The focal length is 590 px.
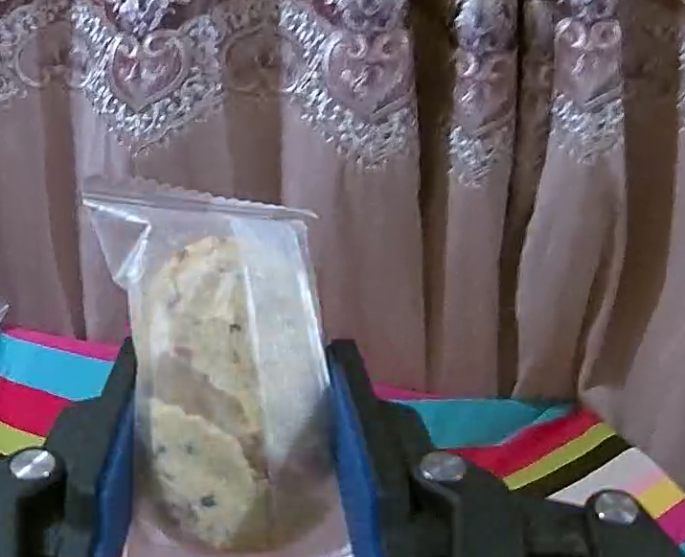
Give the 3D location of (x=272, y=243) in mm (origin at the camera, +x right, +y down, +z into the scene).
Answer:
(-15, -7, 124)

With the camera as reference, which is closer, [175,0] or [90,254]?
[175,0]

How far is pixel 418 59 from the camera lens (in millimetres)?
618

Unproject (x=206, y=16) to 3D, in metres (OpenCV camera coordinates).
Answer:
(-0.150, -0.299, 0.613)

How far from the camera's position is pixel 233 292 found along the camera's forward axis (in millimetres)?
116

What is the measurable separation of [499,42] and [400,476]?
0.601 metres

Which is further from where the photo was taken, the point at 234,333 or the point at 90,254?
the point at 90,254

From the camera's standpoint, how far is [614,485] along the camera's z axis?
0.519 m

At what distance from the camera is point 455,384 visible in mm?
716

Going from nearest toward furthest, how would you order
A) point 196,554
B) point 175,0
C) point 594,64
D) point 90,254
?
1. point 196,554
2. point 594,64
3. point 175,0
4. point 90,254

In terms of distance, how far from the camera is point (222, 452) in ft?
0.340

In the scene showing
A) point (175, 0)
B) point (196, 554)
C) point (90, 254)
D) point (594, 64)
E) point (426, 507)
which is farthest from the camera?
point (90, 254)

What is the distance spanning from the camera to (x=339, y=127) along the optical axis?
620mm

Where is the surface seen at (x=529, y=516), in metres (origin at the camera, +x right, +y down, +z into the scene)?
(0.029, 0.036, 0.082)

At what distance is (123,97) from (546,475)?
65.8cm

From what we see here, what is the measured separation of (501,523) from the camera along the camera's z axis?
75mm

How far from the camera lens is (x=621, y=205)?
0.563 m

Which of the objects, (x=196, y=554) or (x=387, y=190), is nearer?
(x=196, y=554)

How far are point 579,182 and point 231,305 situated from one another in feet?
1.762

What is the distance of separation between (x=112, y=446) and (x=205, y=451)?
0.020 metres

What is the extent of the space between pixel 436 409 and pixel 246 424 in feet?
2.095

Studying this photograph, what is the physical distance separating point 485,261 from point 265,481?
22.70 inches

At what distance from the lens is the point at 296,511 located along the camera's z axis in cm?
10.7
